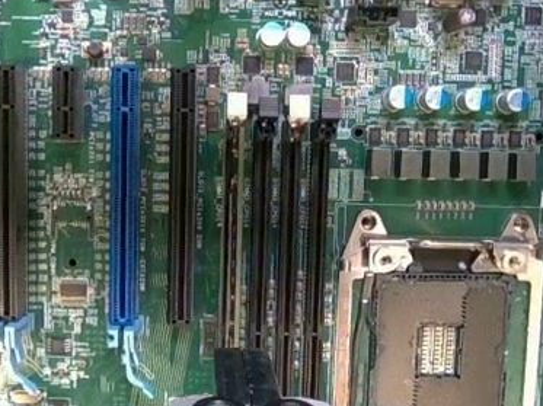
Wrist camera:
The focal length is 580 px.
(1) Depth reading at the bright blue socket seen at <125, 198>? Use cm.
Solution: Roughly 19.6 cm
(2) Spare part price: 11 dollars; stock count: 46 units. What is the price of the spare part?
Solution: 11 dollars
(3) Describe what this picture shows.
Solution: A green computer motherboard with several long expansion and memory slots, a processor socket in a metal frame, and a dark gripper at the bottom edge.
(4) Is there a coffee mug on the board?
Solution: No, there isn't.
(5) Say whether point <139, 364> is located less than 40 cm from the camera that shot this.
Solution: Yes
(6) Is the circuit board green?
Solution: Yes, it is.
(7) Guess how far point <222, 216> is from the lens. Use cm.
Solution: Roughly 20.6 cm
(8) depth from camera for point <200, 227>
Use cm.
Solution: Roughly 20.5 cm
